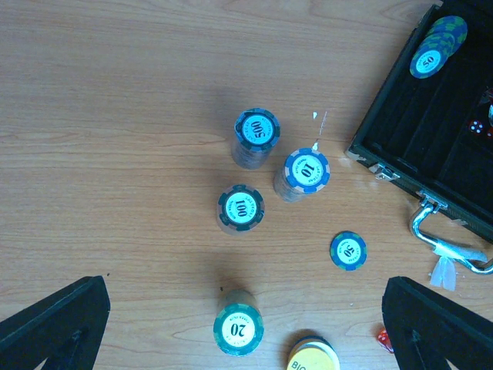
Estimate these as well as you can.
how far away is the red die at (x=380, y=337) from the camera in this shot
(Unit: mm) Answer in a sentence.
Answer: In camera coordinates, the red die at (x=380, y=337) has a depth of 306 mm.
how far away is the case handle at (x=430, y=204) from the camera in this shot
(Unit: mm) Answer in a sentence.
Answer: In camera coordinates, the case handle at (x=430, y=204) has a depth of 311 mm.
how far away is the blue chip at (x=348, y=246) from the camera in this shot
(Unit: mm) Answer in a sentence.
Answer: In camera coordinates, the blue chip at (x=348, y=246) has a depth of 319 mm.
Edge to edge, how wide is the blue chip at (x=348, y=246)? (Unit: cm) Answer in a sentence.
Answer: To grasp the blue chip at (x=348, y=246), the gripper must open about 3.9 cm.
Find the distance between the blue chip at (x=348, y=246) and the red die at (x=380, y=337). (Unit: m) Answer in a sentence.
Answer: In the real scene, the blue chip at (x=348, y=246) and the red die at (x=380, y=337) are separated by 0.097 m, point to point.
